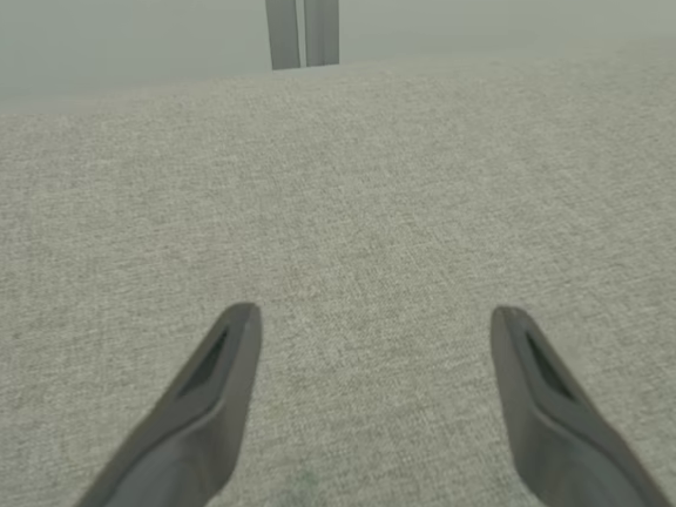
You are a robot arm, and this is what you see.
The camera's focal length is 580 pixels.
How far is the spot at (431, 224) from me, looking through this camera in cm?
Around 20.6 centimeters.

Please verify whether the lens is less than 20 centimeters from the spot at (513, 363). (Y/N)
Y.

From the camera, how far is the spot at (541, 282) in cm?
Around 18.1 centimeters.

Between the spot at (622, 383) and the spot at (651, 266), what's closest to the camera?
The spot at (622, 383).

Which one is farther, camera-wise: the spot at (452, 279) or the spot at (308, 105)?
The spot at (308, 105).

